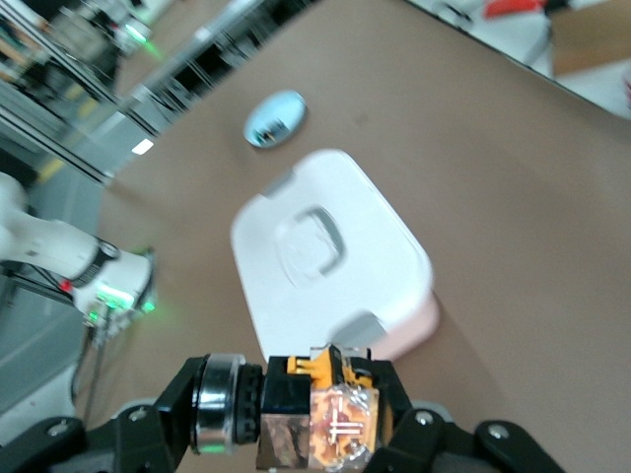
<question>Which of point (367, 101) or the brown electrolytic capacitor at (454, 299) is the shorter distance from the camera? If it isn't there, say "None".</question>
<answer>None</answer>
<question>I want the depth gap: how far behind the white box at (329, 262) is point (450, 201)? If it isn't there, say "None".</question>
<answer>5 in</answer>
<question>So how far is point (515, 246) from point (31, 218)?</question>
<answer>36 in</answer>
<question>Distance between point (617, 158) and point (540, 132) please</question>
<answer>5 in</answer>
